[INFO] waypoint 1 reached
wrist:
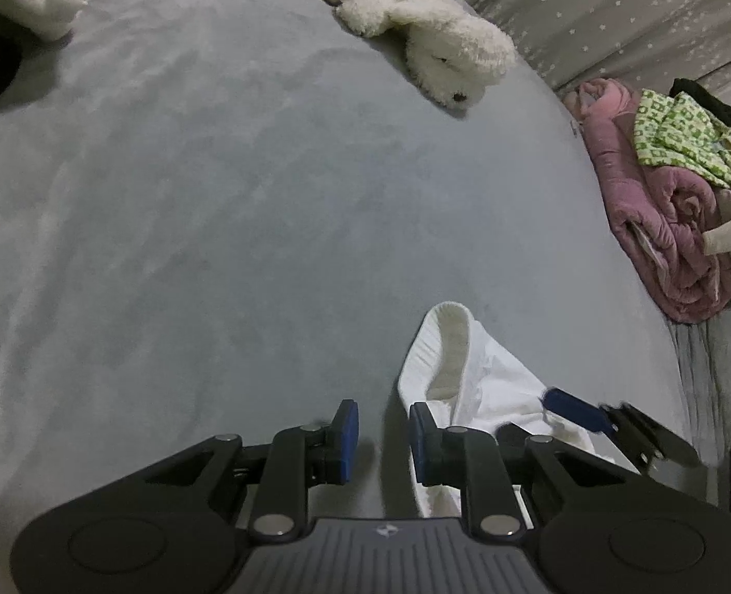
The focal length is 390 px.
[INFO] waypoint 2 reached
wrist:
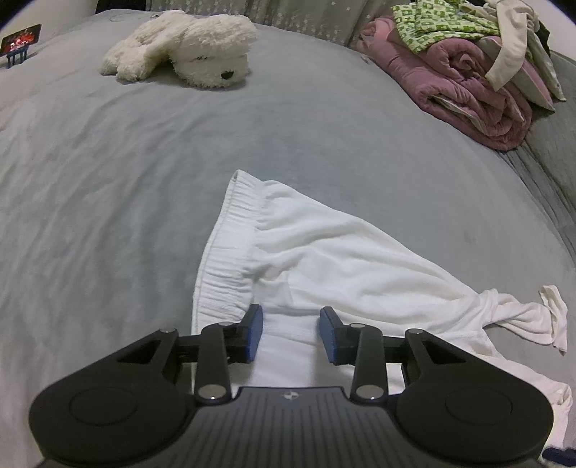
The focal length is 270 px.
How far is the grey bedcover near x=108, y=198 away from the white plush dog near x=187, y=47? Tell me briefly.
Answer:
I get 10.4 in.
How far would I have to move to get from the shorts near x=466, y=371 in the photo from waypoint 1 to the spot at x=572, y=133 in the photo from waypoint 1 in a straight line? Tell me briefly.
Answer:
It comes to 45.6 in.
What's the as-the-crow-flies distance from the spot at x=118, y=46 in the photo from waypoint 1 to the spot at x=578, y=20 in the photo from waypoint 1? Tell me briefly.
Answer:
Best guess: 95.3 in.
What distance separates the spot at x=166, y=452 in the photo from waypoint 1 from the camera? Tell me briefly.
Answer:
Roughly 5.0 in from the viewpoint.
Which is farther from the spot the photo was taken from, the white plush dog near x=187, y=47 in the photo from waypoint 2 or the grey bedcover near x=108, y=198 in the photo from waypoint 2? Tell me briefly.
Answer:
The more distant is the white plush dog.
